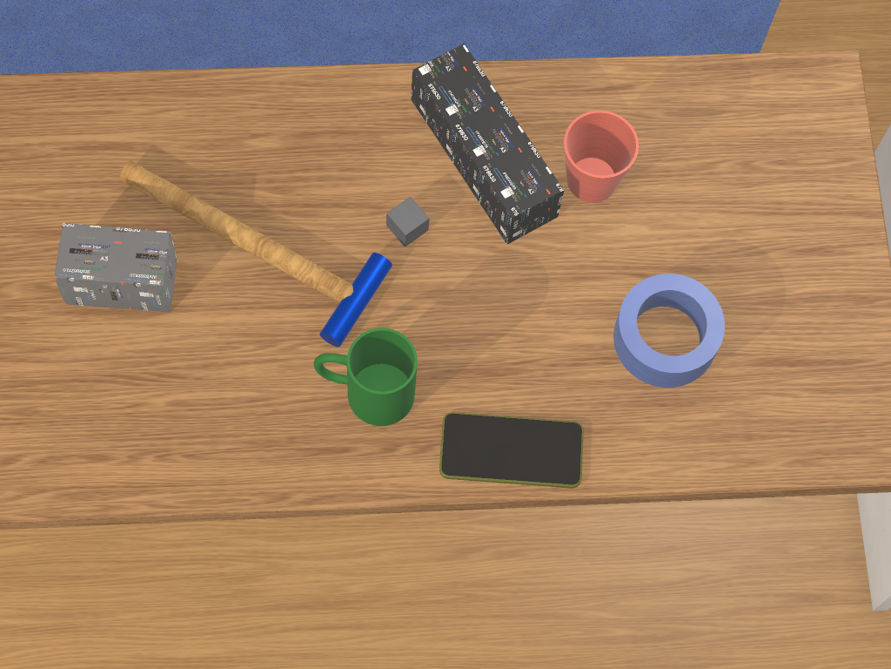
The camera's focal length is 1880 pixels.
The actual distance between the phone at 512,449 and point 569,375 is close to 0.11 metres.
The mug at 377,371 has a depth from the camera of 2.04 metres.
Of point 774,610 and the phone at 512,449, the one farther from the camera is point 774,610.
Point 17,50 and point 569,375 differ in depth, and the closer of them is point 569,375.
Between point 226,638 and the block at 407,221, the distance is 0.75 metres.
